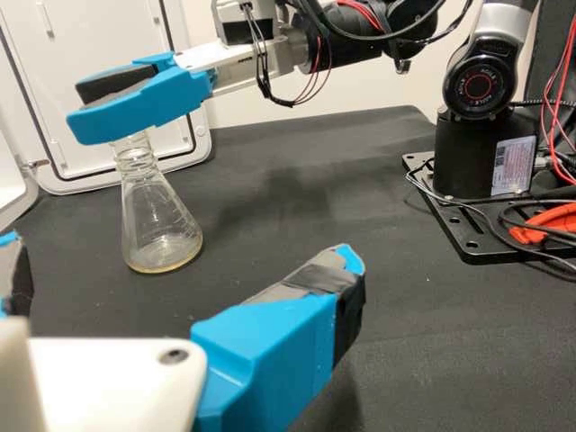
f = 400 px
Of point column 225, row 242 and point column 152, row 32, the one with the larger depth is point column 152, row 32.
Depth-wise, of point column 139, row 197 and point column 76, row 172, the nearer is point column 139, row 197.
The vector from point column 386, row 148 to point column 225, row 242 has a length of three hundred nineteen millimetres.
